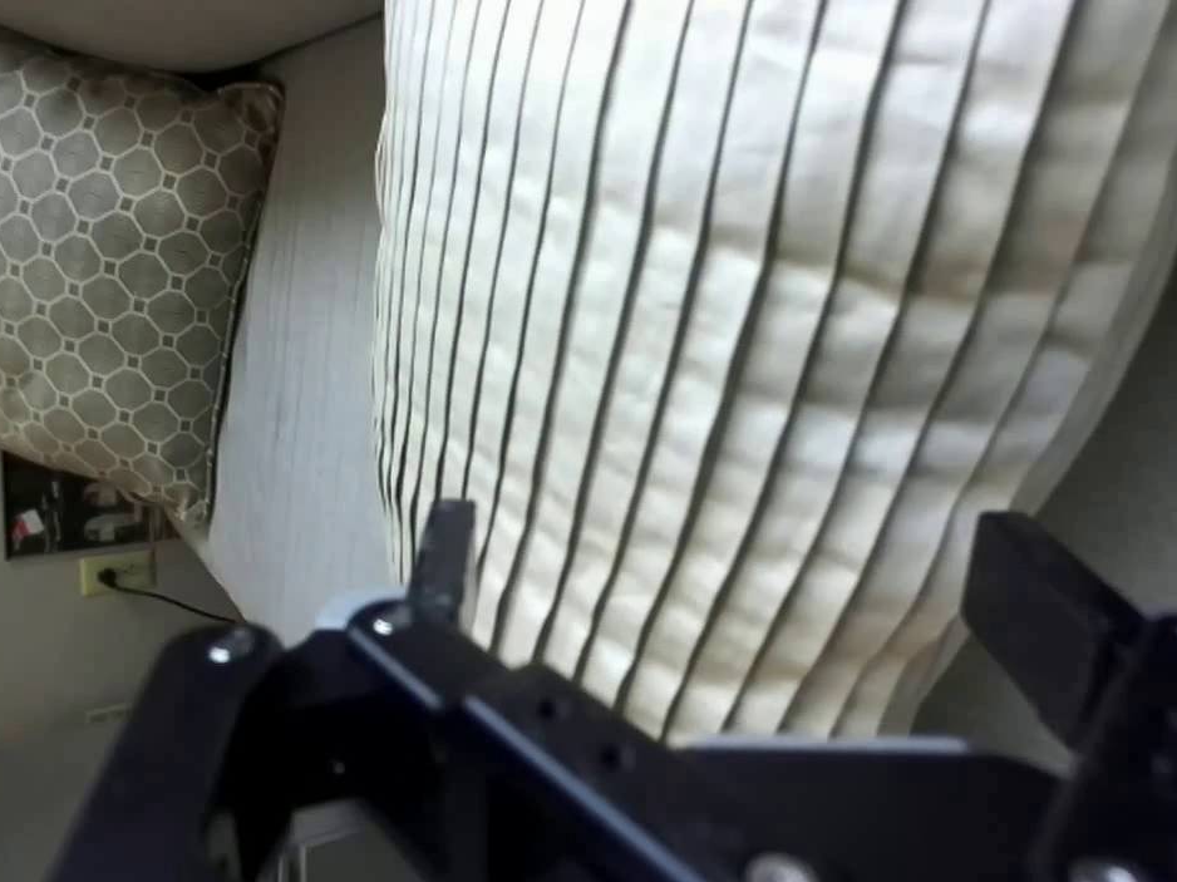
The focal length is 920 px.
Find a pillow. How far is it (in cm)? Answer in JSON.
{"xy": [59, 186], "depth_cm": 81.5}
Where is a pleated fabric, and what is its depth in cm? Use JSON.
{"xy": [779, 236], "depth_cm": 19.0}
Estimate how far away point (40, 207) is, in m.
0.818
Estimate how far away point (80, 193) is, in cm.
82.0
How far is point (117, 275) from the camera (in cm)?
85.8
